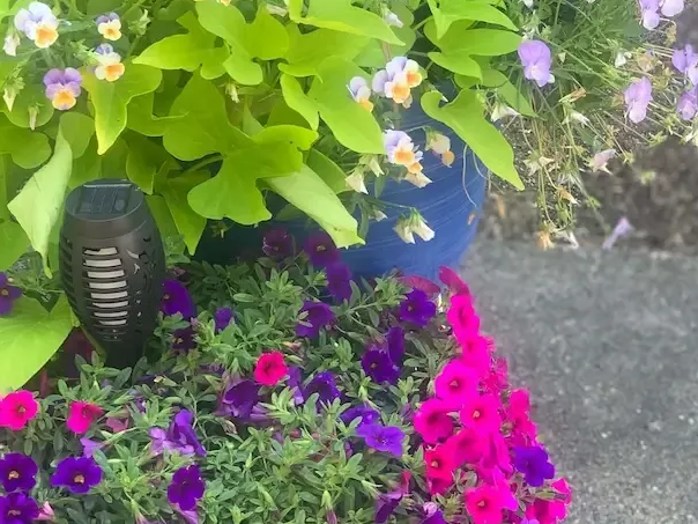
closer to viewer the blue glazed planter at (380, 235) vs the black garden torch lantern at (112, 266): the black garden torch lantern
extra depth of pixel (636, 417) over pixel (58, 434): 0.48 m
farther item, pixel (543, 258) vs pixel (358, 510): pixel (543, 258)
the blue glazed planter at (380, 235) distance from the black garden torch lantern at (112, 266): 0.33 m
